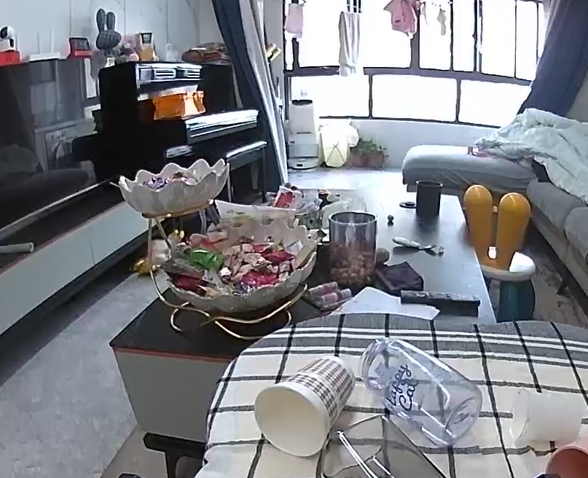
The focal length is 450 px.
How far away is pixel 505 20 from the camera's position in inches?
153.63

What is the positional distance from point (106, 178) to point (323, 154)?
111.22 inches

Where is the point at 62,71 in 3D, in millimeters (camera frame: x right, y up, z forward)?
(-1173, 919, 1971)

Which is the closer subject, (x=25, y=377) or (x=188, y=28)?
(x=25, y=377)

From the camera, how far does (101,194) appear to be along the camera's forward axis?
2.272 metres

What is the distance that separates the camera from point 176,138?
93.32 inches

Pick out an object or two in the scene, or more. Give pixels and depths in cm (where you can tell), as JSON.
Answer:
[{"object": "small white cup", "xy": [545, 419], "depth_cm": 34.2}, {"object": "clear printed tumbler", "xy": [421, 393]}, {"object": "dark coffee table", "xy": [140, 331], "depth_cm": 79.8}, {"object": "patterned paper cup", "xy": [304, 404], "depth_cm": 35.6}]

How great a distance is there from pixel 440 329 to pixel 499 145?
248.5 cm

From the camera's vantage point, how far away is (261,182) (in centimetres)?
351.3

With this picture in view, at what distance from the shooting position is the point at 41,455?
1006 millimetres

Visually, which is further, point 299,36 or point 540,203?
point 299,36

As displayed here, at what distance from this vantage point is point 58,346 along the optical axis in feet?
5.147

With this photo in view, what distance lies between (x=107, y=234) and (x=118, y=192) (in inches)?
13.49

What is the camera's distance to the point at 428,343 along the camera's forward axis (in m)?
0.538

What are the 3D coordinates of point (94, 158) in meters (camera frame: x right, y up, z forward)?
(-1.114, 0.503, 2.336)

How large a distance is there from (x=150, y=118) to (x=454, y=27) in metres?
3.276

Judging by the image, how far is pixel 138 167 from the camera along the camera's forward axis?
8.029 ft
